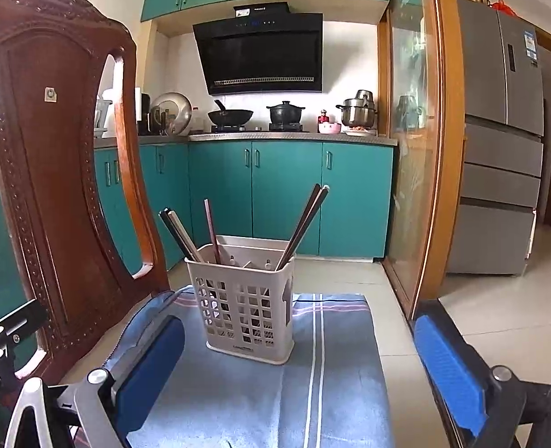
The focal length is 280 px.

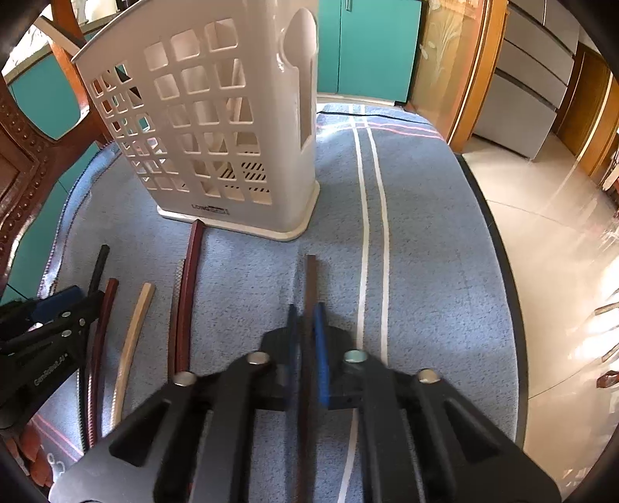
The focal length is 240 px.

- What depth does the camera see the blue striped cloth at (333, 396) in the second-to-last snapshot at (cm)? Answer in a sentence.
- Judging by eye, the blue striped cloth at (333, 396) in the second-to-last snapshot is 30.4 cm from the camera.
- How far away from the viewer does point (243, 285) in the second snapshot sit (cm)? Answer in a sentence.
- The image puts point (243, 285) in the second snapshot at a depth of 14.3 cm.
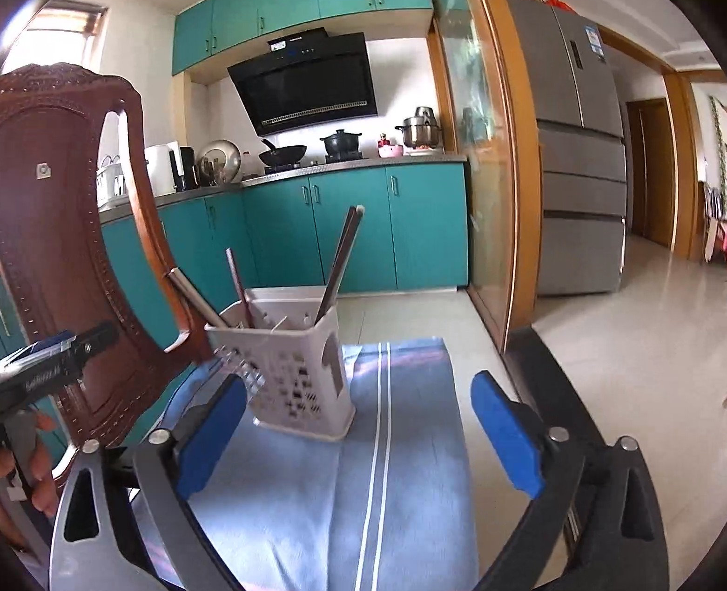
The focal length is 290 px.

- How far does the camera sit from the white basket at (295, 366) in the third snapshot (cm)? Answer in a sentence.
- The distance between the lens and the white basket at (295, 366) in the third snapshot is 27.8 cm.
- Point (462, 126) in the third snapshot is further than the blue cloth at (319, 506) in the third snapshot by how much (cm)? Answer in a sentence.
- Relative to the blue cloth at (319, 506) in the third snapshot, point (462, 126) in the third snapshot is further back by 112.8 cm.
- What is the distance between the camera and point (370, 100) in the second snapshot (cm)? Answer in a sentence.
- Relative to the camera, point (370, 100) in the second snapshot sits at a depth of 122.0 cm.
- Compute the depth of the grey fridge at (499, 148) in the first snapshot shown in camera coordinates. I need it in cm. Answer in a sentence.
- The grey fridge at (499, 148) in the first snapshot shown sits 121.2 cm from the camera.
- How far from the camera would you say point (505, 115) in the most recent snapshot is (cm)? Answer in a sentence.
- Point (505, 115) in the most recent snapshot appears at a camera distance of 74.2 cm.
